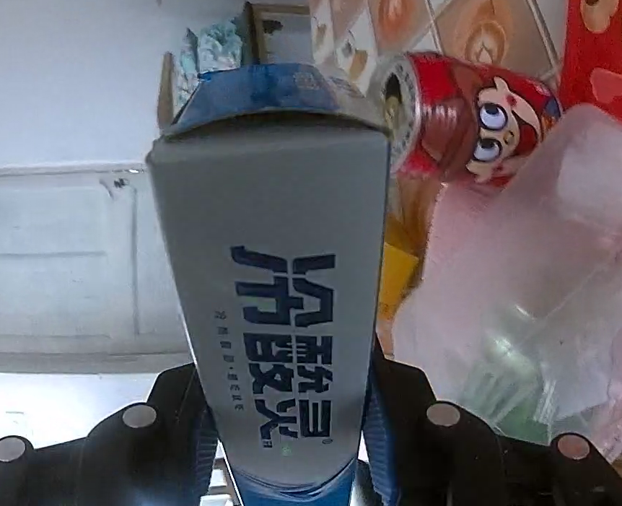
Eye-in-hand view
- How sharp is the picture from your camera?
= Somewhat soft and grainy.
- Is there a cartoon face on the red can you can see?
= Yes, there is.
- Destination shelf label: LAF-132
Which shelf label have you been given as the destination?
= LAF-132
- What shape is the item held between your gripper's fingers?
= It is a long rectangular box.
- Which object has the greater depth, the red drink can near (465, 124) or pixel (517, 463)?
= red drink can near (465, 124)
